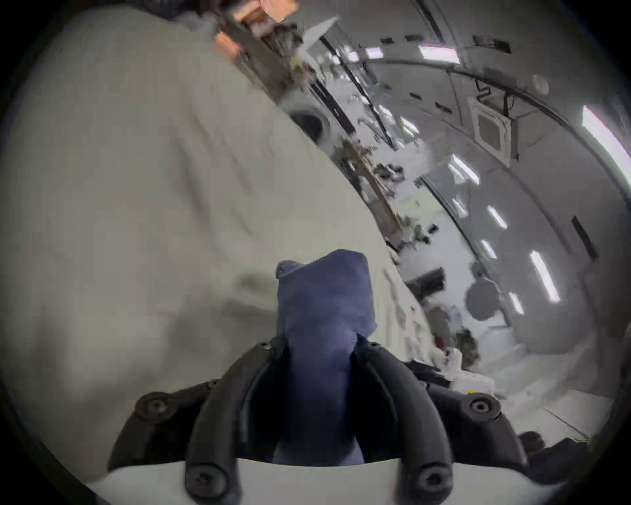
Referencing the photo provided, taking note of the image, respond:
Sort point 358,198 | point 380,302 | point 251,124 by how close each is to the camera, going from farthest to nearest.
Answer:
point 358,198 > point 380,302 > point 251,124

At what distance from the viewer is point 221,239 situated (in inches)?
7.42

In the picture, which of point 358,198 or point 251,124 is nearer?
point 251,124

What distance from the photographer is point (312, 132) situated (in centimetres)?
134.3

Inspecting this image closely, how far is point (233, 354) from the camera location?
0.15 metres

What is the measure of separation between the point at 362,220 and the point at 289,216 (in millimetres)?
714

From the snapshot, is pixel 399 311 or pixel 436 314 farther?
pixel 436 314

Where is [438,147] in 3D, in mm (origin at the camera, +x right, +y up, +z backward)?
(4592, 3964, -5291)

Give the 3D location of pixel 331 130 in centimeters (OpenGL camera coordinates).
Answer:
(12.8, 100.6, -131.8)

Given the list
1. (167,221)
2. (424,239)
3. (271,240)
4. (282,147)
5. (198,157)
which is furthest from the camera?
(424,239)

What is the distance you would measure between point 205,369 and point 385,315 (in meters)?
0.56

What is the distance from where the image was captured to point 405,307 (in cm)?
70.9

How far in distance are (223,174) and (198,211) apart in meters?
0.08

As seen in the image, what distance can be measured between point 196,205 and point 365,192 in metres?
4.89

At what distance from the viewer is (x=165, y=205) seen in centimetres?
13.9

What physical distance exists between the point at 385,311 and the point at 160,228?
0.63 meters

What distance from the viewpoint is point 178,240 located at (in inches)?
5.66

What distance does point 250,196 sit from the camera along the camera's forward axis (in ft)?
0.86

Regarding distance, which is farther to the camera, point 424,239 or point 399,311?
point 424,239

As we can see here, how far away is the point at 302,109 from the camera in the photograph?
1157 mm

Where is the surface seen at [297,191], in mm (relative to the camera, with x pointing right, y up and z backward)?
(-43, 143, -418)

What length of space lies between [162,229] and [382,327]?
0.56 m

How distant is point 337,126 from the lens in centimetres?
129.4
